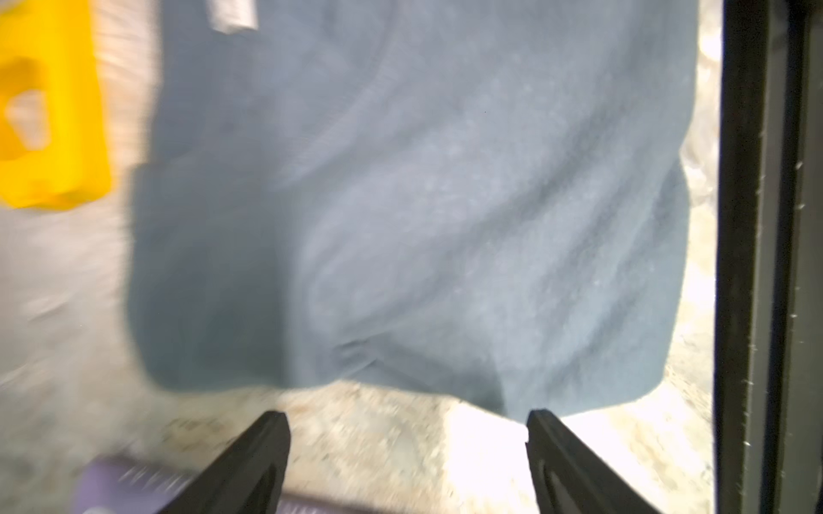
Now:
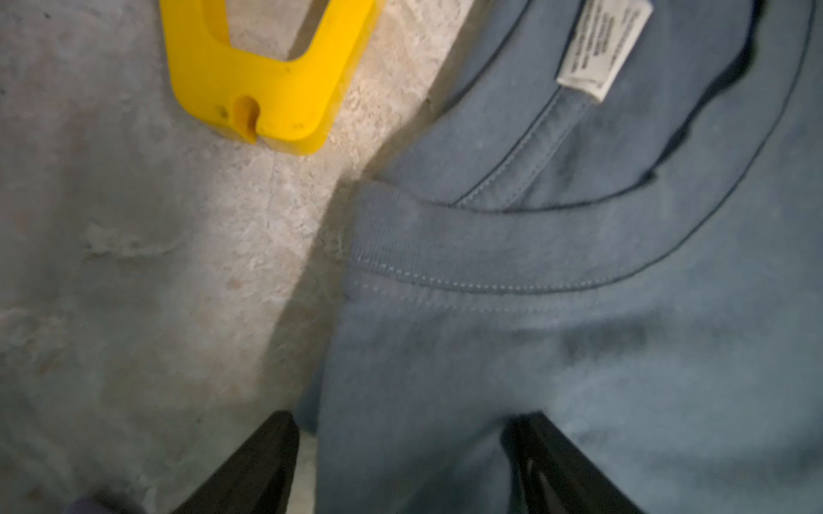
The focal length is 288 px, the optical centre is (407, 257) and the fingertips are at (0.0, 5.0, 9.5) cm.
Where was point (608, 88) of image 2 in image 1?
[249, 12]
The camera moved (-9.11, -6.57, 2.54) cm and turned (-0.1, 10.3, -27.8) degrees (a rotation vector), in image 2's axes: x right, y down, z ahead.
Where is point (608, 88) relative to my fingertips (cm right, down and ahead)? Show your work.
Match in image 1: (249, 12)
Lens distortion: small
Corrected for the turn = (249, 12) rotated by (0.1, -10.3, 27.8) degrees = (328, -71)
Parallax in x = 328 - 608 = -280 px
Pixels from centre = 328 - 407 = -79 px
Depth = (focal length × move right - pixels from centre × move ahead) / parallax = (288 × (-9.11) - (-79) × 2.54) / (-280) = (-2623.68 - (-200.66)) / (-280) = -2423.02 / (-280) = 8.7 cm
Right of the camera ≈ 6.0 cm
Down from the camera ≈ -4.8 cm
From the fingertips = (right, down, depth) - fingertips = (6.0, -4.8, 8.7) - (0.0, 5.0, 9.5) = (6.0, -9.8, -0.8) cm
Between the fingers? no
